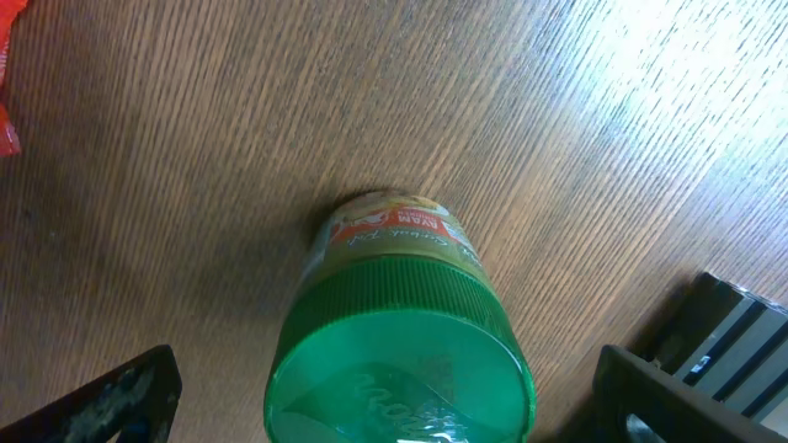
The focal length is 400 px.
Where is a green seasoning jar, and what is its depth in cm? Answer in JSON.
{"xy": [400, 369], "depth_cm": 8.9}
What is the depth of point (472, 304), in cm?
9.2
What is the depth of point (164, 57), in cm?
13.9
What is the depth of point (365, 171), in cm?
15.7
